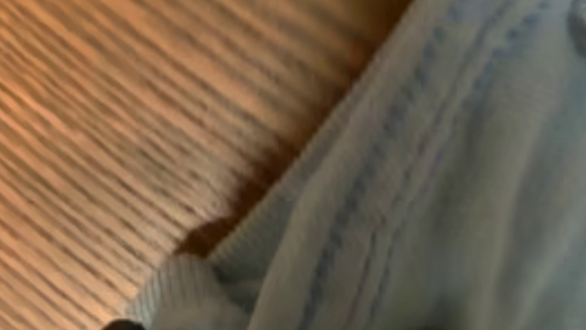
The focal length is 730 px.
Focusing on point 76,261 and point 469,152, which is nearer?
point 469,152

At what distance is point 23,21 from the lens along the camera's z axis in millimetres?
109

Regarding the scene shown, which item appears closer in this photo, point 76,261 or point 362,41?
point 362,41

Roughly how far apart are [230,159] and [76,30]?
0.100 feet

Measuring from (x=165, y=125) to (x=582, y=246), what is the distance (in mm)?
60

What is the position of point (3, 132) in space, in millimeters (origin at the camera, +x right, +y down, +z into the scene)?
(-47, -5, 115)

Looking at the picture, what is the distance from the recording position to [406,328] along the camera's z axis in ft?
0.335

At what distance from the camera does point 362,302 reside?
0.332ft

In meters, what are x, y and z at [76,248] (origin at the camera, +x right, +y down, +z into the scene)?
(-0.035, 0.013, 0.118)

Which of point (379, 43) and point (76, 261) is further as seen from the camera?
point (76, 261)

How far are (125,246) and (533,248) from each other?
0.061m

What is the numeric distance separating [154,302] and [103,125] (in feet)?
0.095

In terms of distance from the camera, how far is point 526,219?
0.313ft

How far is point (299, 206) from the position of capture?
0.103 metres

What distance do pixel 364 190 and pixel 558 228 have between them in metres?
0.025

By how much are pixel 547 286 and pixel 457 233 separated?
0.044ft

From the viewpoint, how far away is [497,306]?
9.9cm

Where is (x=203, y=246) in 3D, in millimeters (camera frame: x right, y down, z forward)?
(-14, 12, 112)

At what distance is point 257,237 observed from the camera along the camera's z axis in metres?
0.108

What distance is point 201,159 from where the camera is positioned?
0.354ft

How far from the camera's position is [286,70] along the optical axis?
0.331 feet
